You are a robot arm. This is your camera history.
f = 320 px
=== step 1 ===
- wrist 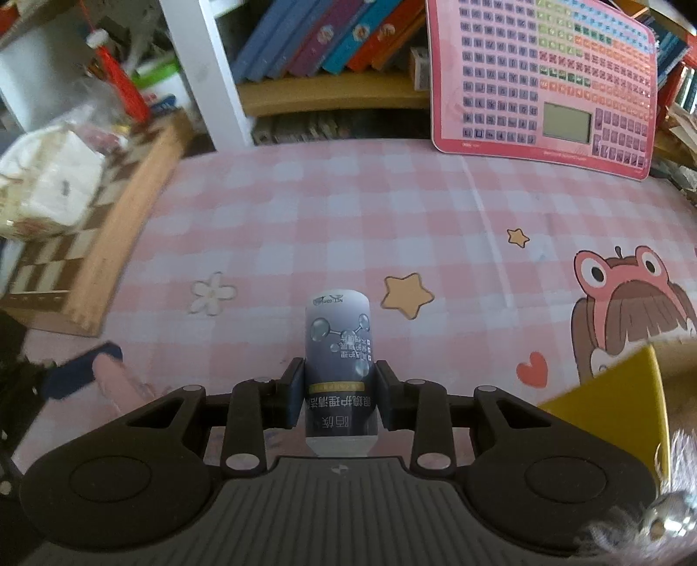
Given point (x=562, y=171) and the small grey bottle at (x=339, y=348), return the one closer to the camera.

small grey bottle at (x=339, y=348)

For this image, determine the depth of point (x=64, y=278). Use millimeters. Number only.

195

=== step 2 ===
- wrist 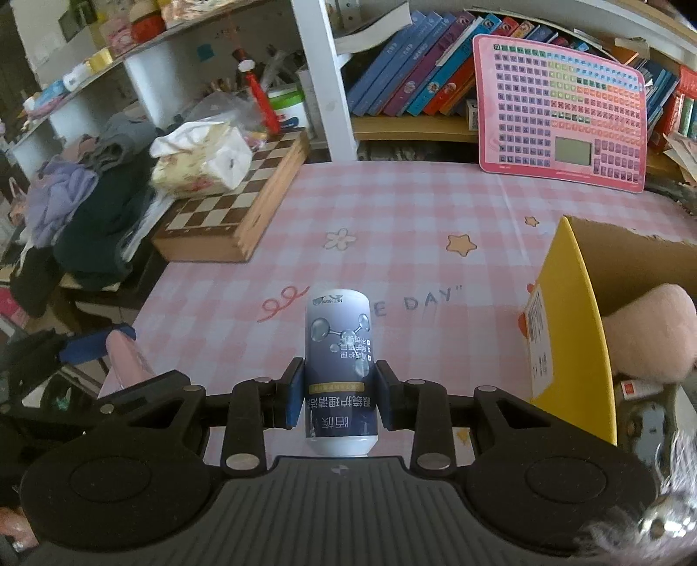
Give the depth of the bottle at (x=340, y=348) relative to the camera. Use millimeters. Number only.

127

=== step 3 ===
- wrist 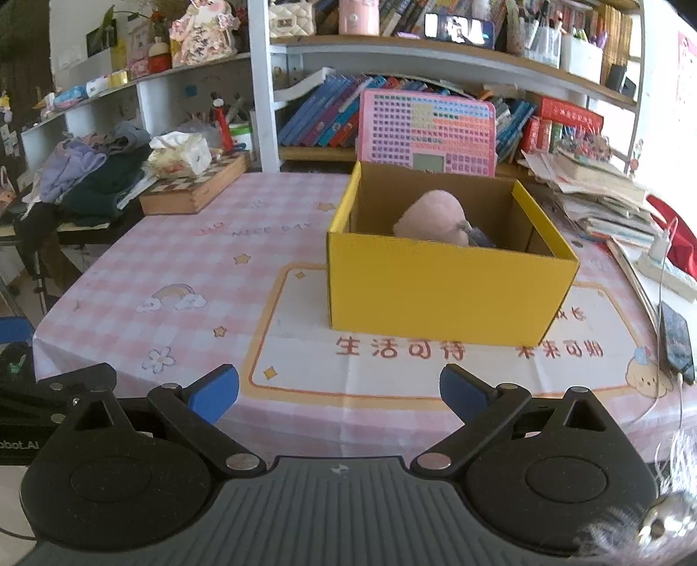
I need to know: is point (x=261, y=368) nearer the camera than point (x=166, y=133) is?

yes

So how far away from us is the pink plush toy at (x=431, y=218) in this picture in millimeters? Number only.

375

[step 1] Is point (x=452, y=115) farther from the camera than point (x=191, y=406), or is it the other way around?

point (x=452, y=115)

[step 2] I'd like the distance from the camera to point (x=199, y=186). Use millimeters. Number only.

390

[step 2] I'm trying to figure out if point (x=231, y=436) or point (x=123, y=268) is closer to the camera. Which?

point (x=231, y=436)

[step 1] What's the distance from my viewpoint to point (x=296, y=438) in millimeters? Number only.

172

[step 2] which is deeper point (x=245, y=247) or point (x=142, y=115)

point (x=142, y=115)

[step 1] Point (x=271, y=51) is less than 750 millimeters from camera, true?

yes

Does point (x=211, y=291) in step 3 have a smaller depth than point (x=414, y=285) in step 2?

no

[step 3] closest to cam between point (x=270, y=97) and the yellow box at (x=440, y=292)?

yellow box at (x=440, y=292)

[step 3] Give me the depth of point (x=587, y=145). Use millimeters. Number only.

597

